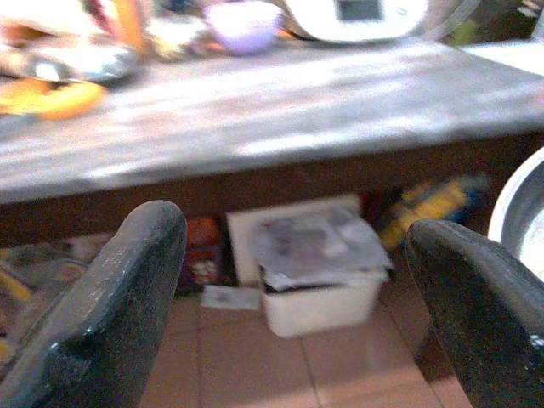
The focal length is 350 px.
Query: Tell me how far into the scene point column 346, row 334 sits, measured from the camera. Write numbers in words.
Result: thirty-six inches
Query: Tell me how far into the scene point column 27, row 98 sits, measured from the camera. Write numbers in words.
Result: seventeen inches
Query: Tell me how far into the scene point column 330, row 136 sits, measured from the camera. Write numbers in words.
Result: thirteen inches
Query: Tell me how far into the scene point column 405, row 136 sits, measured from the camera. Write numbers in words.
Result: fourteen inches
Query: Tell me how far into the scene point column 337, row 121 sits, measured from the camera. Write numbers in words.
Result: fourteen inches
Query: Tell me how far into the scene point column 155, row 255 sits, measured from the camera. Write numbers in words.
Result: three inches
